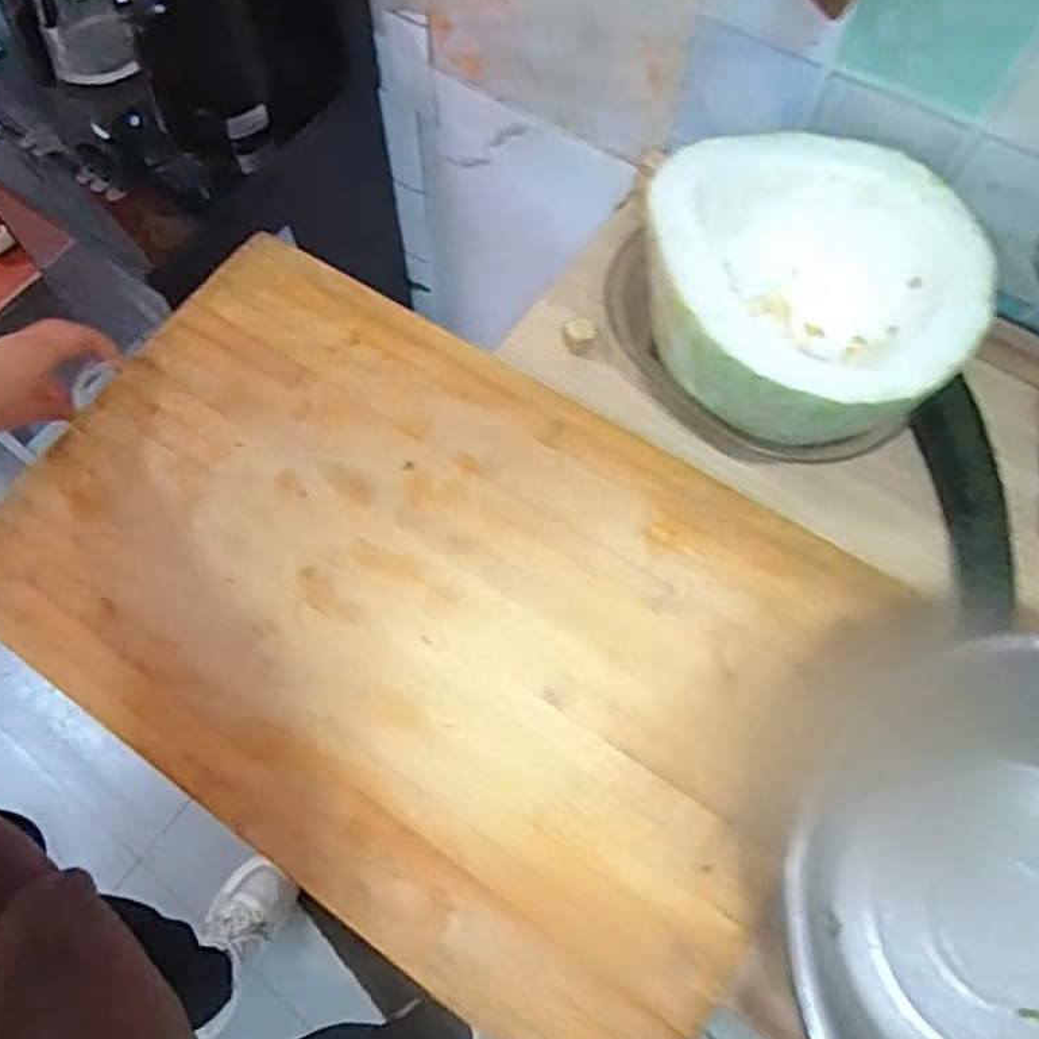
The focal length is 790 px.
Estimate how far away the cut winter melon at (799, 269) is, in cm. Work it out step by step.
Endpoints: (647, 289), (997, 289)
Actual size ≈ 23.2 cm
Size in the image = 997 - 647 = 350 px
Distance = focal length × actual size / size in the image = 790 × 23.2 / 350 = 52.4 cm
